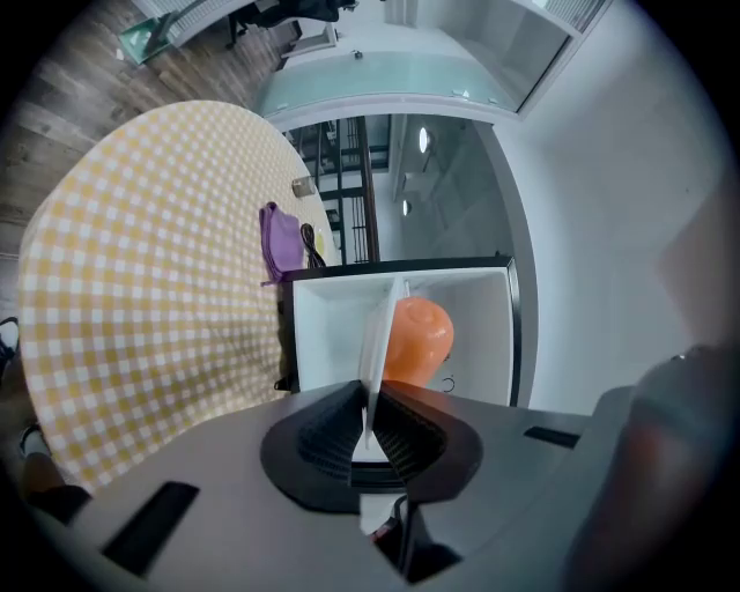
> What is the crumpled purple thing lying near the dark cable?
A piece of purple cloth
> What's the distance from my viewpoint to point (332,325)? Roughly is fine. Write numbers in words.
Four hundred seventy-nine millimetres
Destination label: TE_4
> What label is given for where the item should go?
The destination label is TE_4.
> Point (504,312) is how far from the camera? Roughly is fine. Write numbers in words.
Two hundred seventy-five millimetres
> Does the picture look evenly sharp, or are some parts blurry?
Blurry towards the right edge
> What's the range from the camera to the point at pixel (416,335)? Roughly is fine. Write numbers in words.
Ninety-six millimetres
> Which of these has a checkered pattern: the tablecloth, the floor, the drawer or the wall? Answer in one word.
Tablecloth
